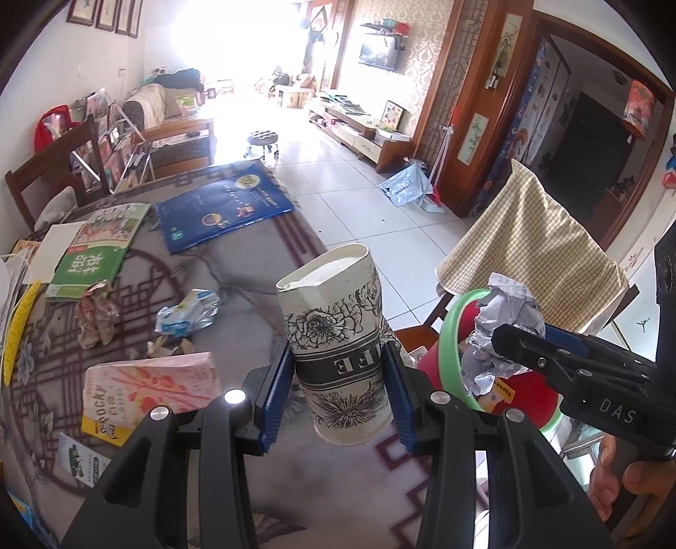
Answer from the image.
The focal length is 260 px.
depth from camera for the pink Pocky box at x=144, y=389
Report lengths in inches. Leave out the unit.
6.9
Identify whichever of the checked cloth at x=537, y=245 and the white paper cup at x=338, y=342 lies farther from the camera.
checked cloth
What is the depth value of the blue book at x=224, y=207? Report lengths in inches. Leave out the unit.
17.9
Let me check the distance from the pink Pocky box at x=144, y=389 to the patterned tablecloth at x=254, y=270. Report lengths in inches. Leave out the unit.
9.5
Calculate the distance from the point at x=307, y=460 to the checked cloth at x=537, y=245. Report lengths in inches. Leave out the unit.
24.1
The point at x=340, y=368 — depth? Report lengths in inches. Leave out the unit.
4.1
So which is further, the point at x=459, y=221 or the patterned tablecloth at x=254, y=270?
point at x=459, y=221
